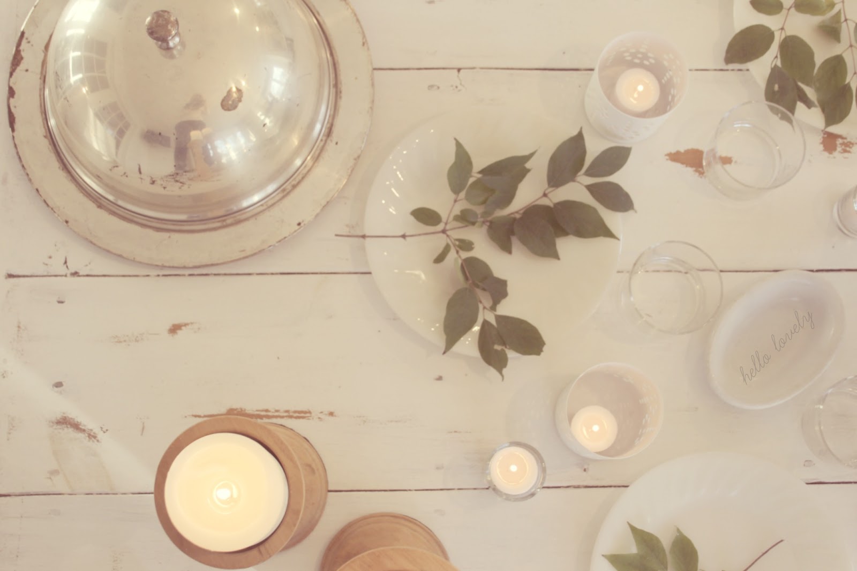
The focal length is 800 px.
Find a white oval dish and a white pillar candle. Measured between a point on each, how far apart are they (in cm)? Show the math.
White oval dish: at (775, 340), depth ≈ 67.6 cm
White pillar candle: at (225, 492), depth ≈ 56.0 cm
Gap across the image ≈ 44.5 cm
Depth gap = 67.6 - 56.0 = 11.6 cm
Straight-line distance = √(gap across the image² + depth gap²) = √(44.5² + 11.6²) = 46.0 cm
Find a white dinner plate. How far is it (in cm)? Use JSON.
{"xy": [521, 269], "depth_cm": 67.0}
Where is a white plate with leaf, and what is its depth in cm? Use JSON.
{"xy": [501, 215], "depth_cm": 66.3}
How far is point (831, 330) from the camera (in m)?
0.663
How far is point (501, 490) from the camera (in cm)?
64.4
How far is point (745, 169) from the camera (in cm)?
70.3
